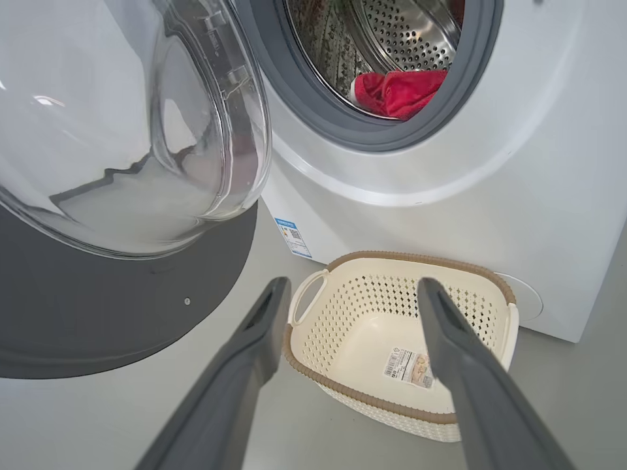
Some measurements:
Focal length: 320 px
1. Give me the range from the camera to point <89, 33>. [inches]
8.7 in
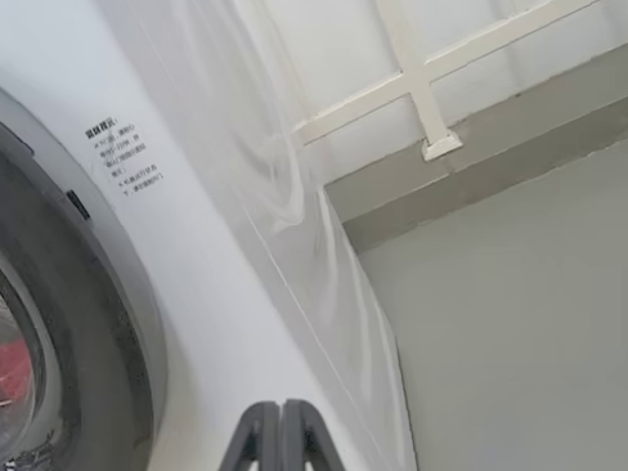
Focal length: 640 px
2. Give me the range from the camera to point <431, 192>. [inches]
49.2 in
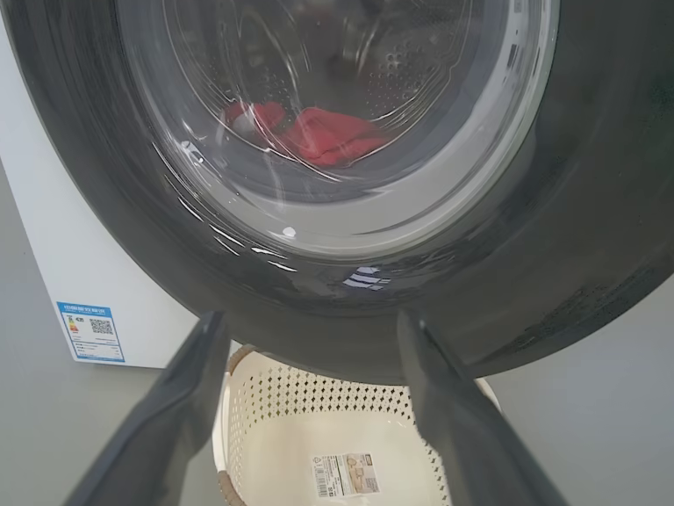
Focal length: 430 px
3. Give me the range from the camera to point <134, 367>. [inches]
22.1 in
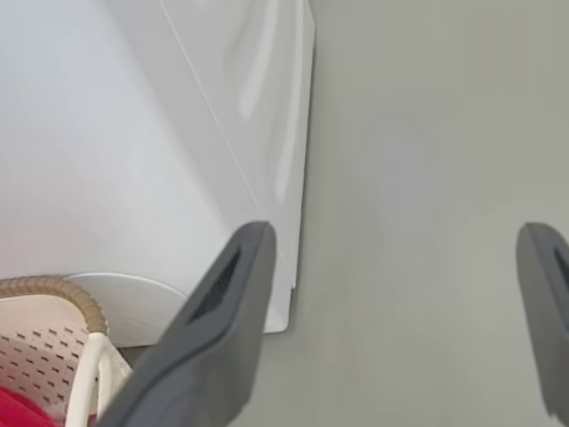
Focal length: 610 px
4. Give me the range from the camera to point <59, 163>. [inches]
13.8 in
